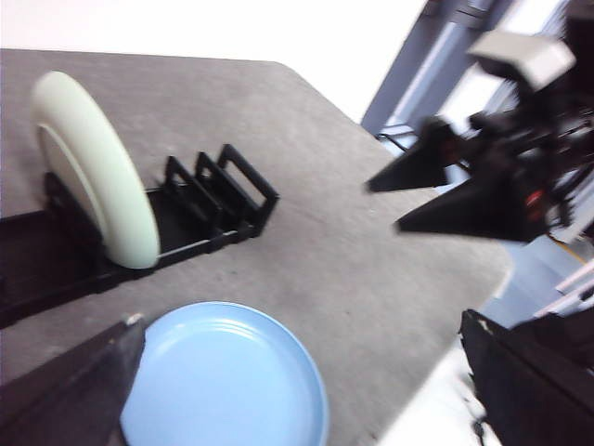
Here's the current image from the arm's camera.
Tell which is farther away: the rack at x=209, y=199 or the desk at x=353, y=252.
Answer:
The desk.
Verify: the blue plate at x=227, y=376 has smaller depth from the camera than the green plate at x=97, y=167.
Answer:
No.
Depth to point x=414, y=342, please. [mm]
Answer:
601 mm.
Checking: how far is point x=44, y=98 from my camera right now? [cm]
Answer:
35.5 cm.
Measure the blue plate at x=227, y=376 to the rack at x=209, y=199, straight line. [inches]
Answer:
8.2 in.
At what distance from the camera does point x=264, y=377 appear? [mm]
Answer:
452 mm.
